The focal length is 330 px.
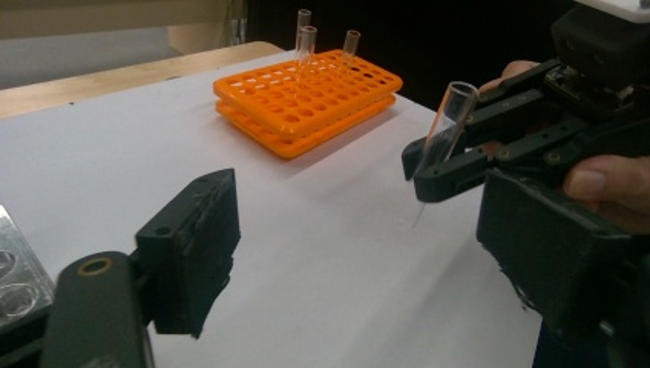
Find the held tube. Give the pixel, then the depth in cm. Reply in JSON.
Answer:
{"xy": [448, 121], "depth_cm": 17.2}

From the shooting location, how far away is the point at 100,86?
444mm

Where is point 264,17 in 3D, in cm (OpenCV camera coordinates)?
(-25.0, -69.4, 137.9)

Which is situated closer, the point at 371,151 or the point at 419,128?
the point at 371,151

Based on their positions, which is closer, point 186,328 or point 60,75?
point 186,328

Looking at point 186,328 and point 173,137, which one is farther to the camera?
point 173,137

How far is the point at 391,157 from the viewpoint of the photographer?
1.338 feet

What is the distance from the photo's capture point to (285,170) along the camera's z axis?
1.152 ft

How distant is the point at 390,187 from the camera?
14.24 inches

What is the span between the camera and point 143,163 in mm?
320

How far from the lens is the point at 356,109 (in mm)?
409

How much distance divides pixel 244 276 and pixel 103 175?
16.7 centimetres

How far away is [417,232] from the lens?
0.319 m

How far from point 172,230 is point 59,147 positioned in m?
0.339

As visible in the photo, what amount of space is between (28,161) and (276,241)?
0.767 ft

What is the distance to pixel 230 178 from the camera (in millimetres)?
86

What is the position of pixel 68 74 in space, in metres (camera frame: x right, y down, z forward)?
(-1.285, -0.551, 1.654)

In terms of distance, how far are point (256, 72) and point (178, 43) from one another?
1.972m
